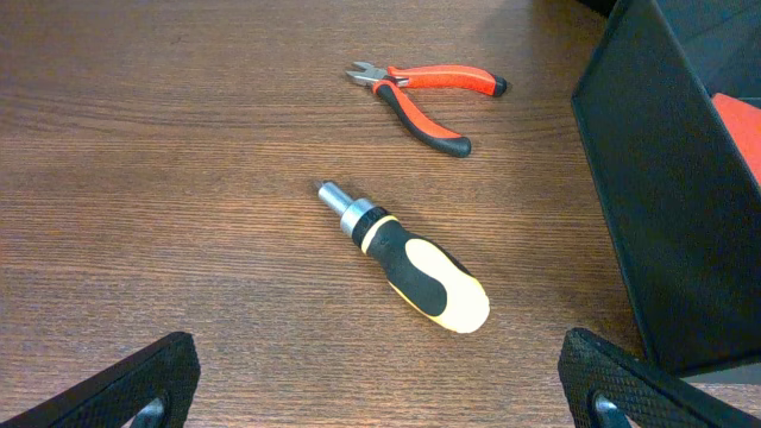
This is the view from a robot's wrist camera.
Measured sideways from the fingers, the position of the yellow-and-black screwdriver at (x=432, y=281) is 23 millimeters to the right.
Moving straight along its axis, the tool tip reaches the level of the yellow-and-black screwdriver after 71 millimeters.
